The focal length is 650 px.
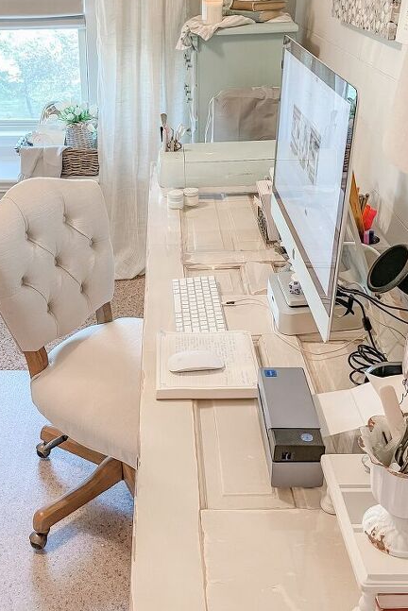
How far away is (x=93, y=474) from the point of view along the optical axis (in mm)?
1826

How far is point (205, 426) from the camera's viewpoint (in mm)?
1129

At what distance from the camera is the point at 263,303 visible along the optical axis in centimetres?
151

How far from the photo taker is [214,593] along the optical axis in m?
0.84

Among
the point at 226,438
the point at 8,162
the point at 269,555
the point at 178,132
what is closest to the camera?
the point at 269,555

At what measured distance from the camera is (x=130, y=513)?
6.21 ft

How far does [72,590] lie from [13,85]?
2.57 m

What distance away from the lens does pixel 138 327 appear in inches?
73.9

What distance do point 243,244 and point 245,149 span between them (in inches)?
19.0

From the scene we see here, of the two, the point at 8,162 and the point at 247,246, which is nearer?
the point at 247,246

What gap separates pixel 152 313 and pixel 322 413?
514 mm

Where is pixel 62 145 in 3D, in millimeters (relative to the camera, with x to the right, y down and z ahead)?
(-662, -748, 3036)

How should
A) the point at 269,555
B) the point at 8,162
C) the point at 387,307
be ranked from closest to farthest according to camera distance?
the point at 269,555 → the point at 387,307 → the point at 8,162

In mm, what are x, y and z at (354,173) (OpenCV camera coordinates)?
(462, -406, 2005)

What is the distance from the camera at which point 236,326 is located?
142 centimetres

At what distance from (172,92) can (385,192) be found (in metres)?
1.53

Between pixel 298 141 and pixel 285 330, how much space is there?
393mm

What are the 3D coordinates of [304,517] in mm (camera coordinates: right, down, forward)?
(144, 305, 952)

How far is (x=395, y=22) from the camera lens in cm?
158

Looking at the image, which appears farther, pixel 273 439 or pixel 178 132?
pixel 178 132

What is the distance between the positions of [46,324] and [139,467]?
2.32ft

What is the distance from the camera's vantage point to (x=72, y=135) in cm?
301

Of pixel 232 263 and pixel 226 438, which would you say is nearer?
pixel 226 438
